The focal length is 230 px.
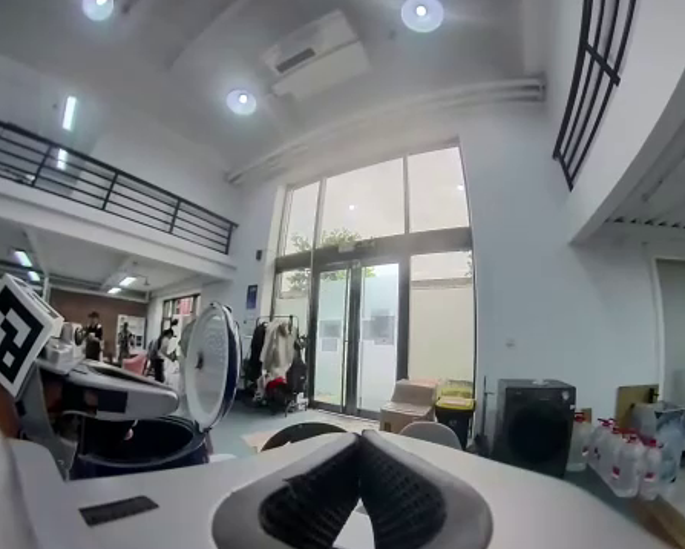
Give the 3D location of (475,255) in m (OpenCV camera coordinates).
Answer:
(1.840, -0.322, 2.992)

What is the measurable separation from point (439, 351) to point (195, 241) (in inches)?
220.03

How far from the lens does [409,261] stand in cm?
368.2

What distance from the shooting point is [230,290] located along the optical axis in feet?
18.027

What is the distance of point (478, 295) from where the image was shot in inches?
110.32

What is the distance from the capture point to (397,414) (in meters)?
2.161

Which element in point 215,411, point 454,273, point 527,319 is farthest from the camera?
point 454,273

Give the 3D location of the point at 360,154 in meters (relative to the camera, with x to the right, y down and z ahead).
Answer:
(0.356, -2.542, 4.781)

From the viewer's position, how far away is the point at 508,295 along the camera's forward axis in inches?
102.36

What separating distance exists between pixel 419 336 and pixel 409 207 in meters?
2.230

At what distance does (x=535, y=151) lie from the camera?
2.900 meters

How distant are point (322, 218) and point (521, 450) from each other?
4.948m

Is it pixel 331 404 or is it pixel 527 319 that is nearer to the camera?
pixel 527 319

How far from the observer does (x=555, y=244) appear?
8.017 feet

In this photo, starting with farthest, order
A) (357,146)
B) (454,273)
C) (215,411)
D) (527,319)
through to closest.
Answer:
(357,146)
(454,273)
(527,319)
(215,411)

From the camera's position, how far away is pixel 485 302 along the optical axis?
8.944ft

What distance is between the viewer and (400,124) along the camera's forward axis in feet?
13.686

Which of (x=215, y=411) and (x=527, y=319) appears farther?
(x=527, y=319)

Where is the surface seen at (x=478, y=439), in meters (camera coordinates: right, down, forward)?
(1.544, 1.801, 1.942)

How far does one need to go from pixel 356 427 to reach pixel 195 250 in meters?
4.780

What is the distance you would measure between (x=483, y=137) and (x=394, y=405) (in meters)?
4.441

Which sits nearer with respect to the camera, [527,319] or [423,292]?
[527,319]

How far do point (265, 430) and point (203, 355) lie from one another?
10.194 ft
